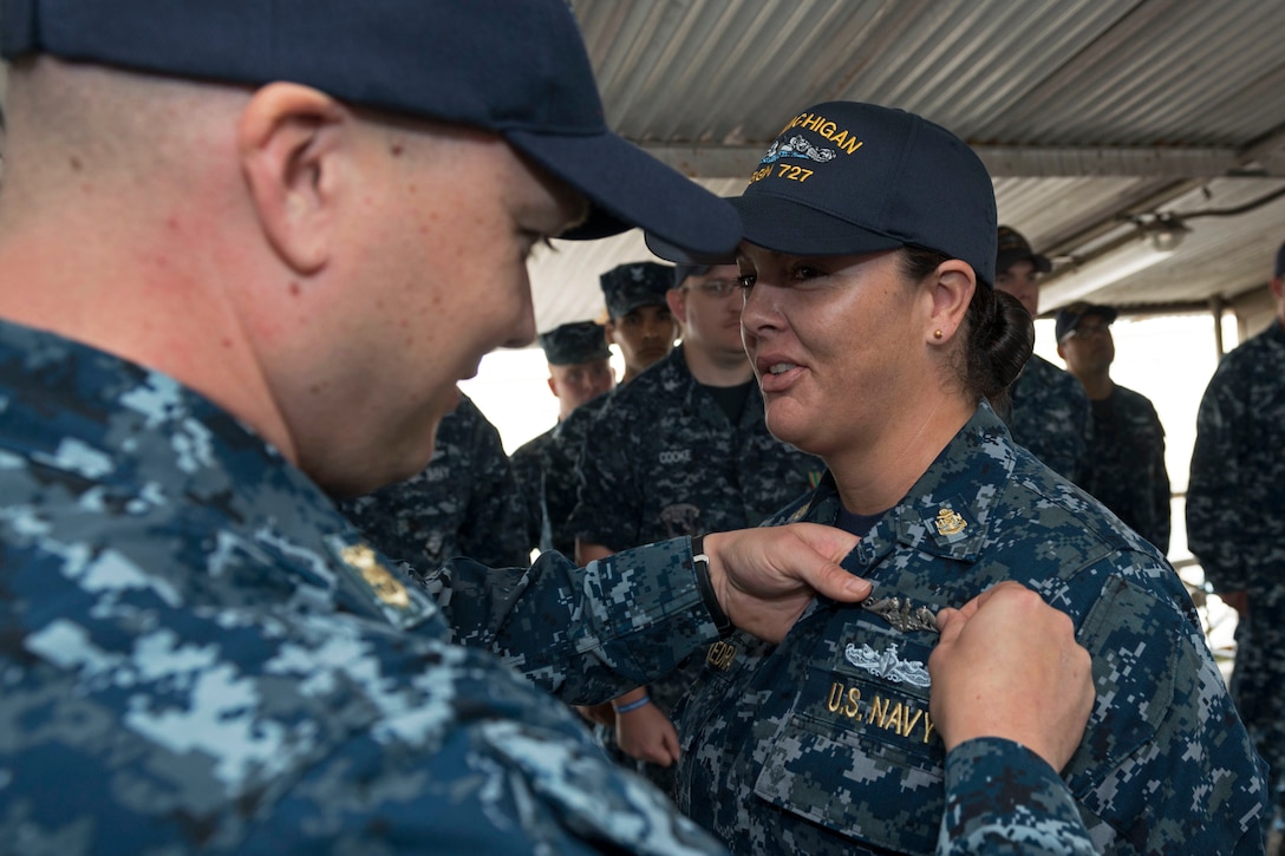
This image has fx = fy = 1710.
Measure the straight-line distance from the cap brim seen at 787,232 to the navy blue baseball cap seen at 863,189. Use cm. Leave out the unit.
Answer:
6.1
I'd like the real length of the cap brim seen at 787,232, please. Use cm. Leave out the unit.
Answer:
18.2
Checking: how far is the black wristwatch seen at 709,588 from my camera right now in cm? Leave out the unit.
Answer:
116.8
